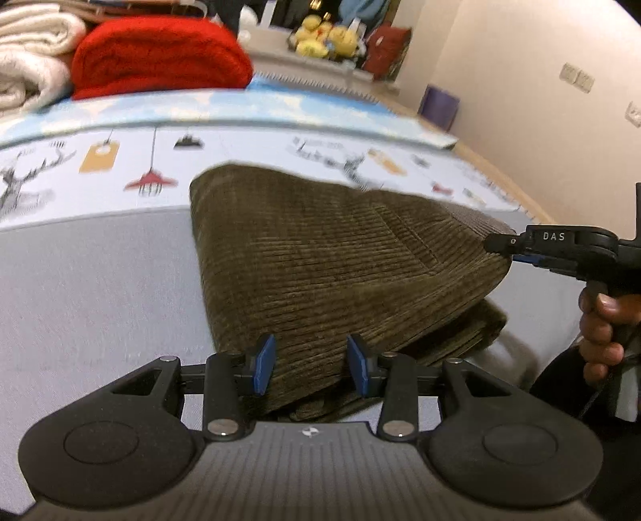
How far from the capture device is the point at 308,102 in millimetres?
891

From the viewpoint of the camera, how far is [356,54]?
1332mm

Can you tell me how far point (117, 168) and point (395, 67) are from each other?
61.08 inches

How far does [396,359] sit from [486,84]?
1.652m

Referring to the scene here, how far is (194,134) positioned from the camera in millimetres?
518

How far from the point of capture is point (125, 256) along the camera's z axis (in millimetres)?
254

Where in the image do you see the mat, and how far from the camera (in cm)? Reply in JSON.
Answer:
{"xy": [280, 148], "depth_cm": 55.5}

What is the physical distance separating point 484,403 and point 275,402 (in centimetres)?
11.9

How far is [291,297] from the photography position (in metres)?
0.185

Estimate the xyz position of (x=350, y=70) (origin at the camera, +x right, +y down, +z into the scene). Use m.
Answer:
(0.198, -1.036, 1.307)

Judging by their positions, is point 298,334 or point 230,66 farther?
point 230,66

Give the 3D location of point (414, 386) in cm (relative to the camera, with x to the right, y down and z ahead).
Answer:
(3.0, 3.5, 7.8)

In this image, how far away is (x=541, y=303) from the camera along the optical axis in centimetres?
41.2

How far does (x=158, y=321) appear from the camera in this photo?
0.217 m

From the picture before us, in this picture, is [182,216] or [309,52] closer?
[182,216]

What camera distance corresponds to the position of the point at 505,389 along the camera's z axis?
69mm

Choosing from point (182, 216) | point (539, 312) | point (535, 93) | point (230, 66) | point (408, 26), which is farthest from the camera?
point (408, 26)

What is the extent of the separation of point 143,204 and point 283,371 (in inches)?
11.43

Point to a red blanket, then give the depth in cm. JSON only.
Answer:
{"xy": [160, 55], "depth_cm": 58.0}
